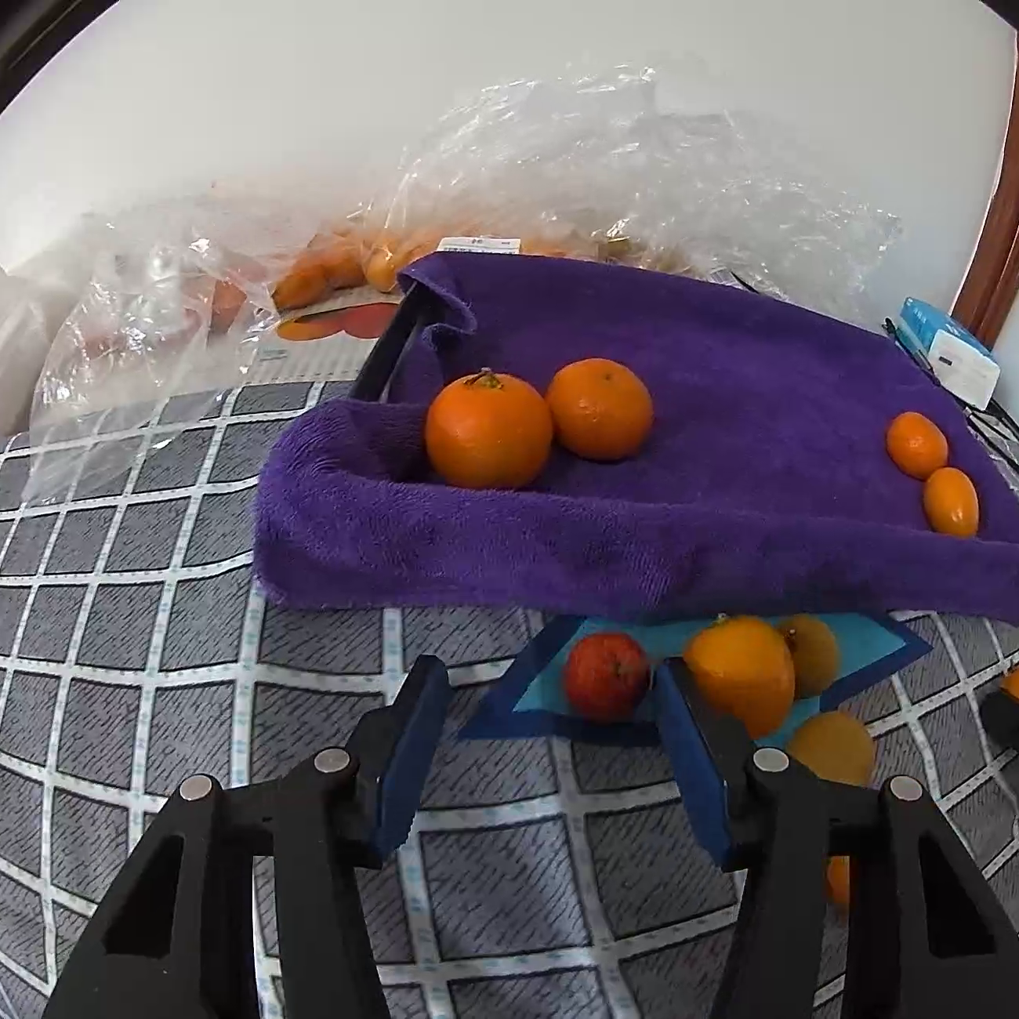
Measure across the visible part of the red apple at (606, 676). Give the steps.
True size ≈ 2.3 cm
Endpoints: (606, 632), (606, 720)
Apparent size = 720 - 632 = 88 px
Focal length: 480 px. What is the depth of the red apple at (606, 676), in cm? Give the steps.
Depth = focal length · true size / apparent size = 480 · 2.3 / 88 = 12.5 cm
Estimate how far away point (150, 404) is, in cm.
16.7
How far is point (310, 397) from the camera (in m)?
0.187
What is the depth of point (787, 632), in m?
0.127
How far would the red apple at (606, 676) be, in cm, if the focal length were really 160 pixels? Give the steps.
Depth = focal length · true size / apparent size = 160 · 2.3 / 88 = 4.2 cm
